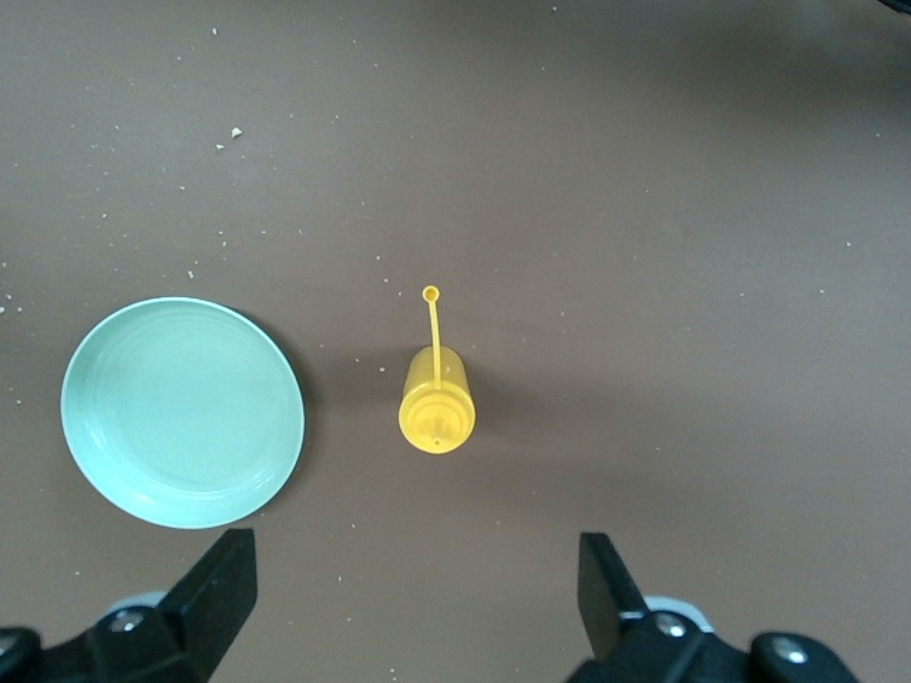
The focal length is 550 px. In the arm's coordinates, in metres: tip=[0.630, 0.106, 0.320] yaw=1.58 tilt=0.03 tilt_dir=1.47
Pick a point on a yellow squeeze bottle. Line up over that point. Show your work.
Yellow squeeze bottle: at (437, 409)
Spot straight below the gripper: (429, 408)
Error right in the image ≈ 0.004 m
Error up in the image ≈ 0.000 m
Image right, in the arm's axes = (cos(yaw), sin(yaw)) = (cos(1.58), sin(1.58)) = (-0.009, 1.000)
Image up, in the arm's axes = (-sin(yaw), cos(yaw)) = (-1.000, -0.009)
Move = error right × image right + error up × image up = 0.004 × (-0.009, 1.000) + 0.000 × (-1.000, -0.009) = (0.000, 0.004) m
Target = tip + move = (0.630, 0.106) + (0.000, 0.004) = (0.630, 0.110) m
Length of the move = √(0.000² + 0.004²) = 0.004 m
Lined up before the move (within 0.02 m)? 0.004 < 0.02, so yes
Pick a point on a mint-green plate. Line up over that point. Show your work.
Mint-green plate: at (181, 404)
Spot straight below the gripper: (429, 408)
Error right in the image ≈ -0.217 m
Error up in the image ≈ -0.027 m
Image right, in the arm's axes = (cos(yaw), sin(yaw)) = (cos(1.58), sin(1.58)) = (-0.009, 1.000)
Image up, in the arm's axes = (-sin(yaw), cos(yaw)) = (-1.000, -0.009)
Move = error right × image right + error up × image up = -0.217 × (-0.009, 1.000) + (-0.027) × (-1.000, -0.009) = (0.029, -0.217) m
Target = tip + move = (0.630, 0.106) + (0.029, -0.217) = (0.659, -0.111) m
Length of the move = √(0.029² + (-0.217)²) = 0.219 m
Lined up before the move (within 0.02 m)? 0.219 ≥ 0.02, so no
